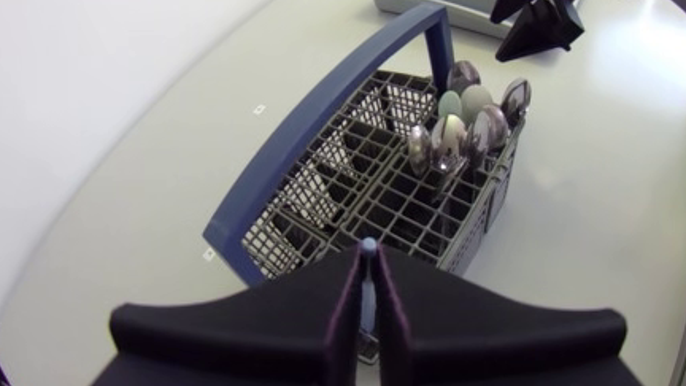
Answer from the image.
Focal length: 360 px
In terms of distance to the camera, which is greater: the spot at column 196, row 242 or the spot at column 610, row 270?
That's the spot at column 196, row 242.

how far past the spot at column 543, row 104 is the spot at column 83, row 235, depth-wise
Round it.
It's 0.09 meters farther away.

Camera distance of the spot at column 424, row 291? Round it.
Roughly 0.07 meters from the viewpoint.

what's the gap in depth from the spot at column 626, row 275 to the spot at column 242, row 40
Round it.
Looks like 0.41 meters.

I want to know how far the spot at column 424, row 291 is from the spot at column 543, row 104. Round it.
Estimated: 0.43 meters.

